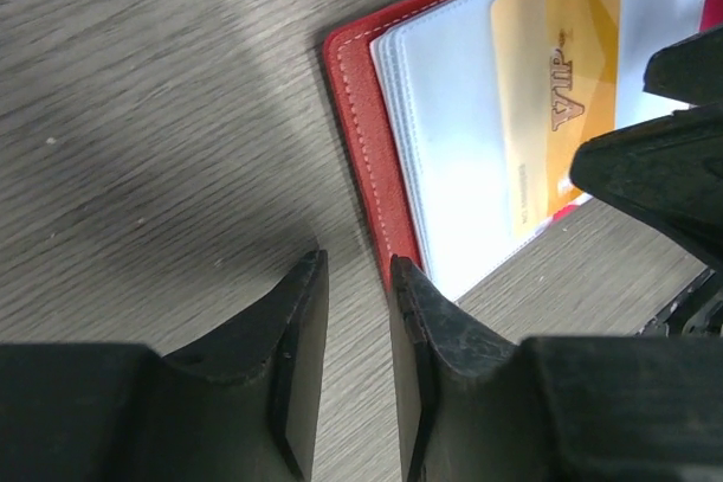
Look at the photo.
the orange-yellow credit card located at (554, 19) left or right of hand	Right
depth at the orange-yellow credit card	15.1cm
